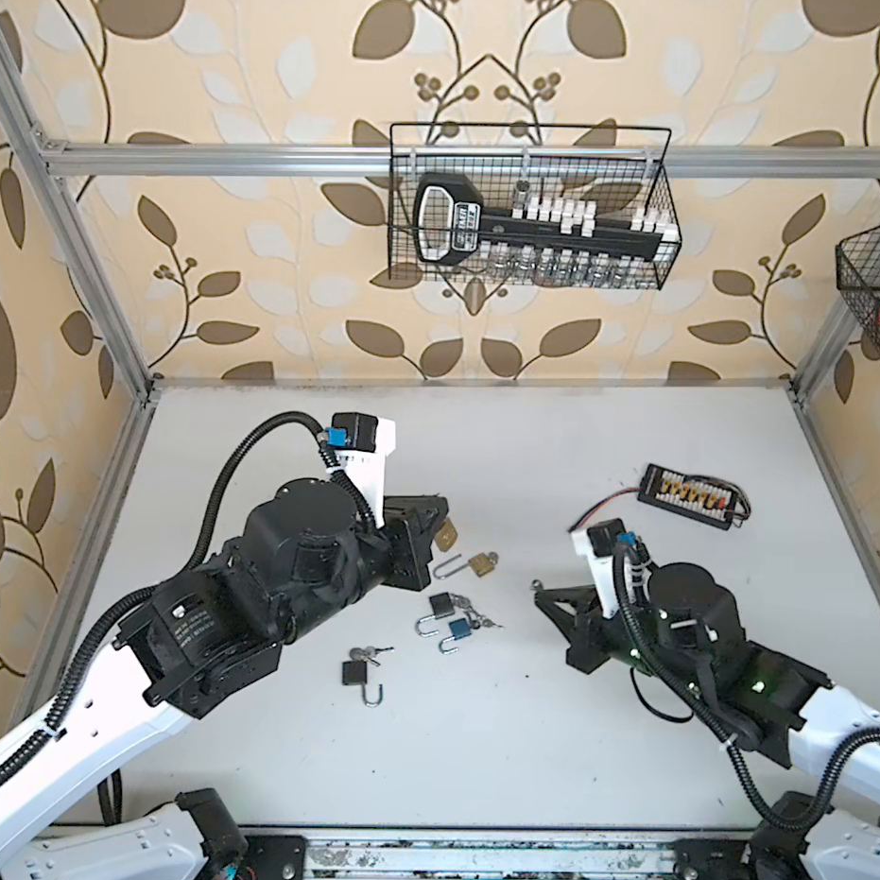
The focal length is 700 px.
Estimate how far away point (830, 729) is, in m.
0.537
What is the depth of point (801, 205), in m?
1.003
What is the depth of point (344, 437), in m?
0.547
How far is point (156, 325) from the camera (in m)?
1.191
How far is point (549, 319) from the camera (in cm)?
116.6
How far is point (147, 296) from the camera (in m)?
1.134
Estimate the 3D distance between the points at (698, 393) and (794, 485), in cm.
22.9
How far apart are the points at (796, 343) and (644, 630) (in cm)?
77.2
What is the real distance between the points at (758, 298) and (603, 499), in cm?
42.3
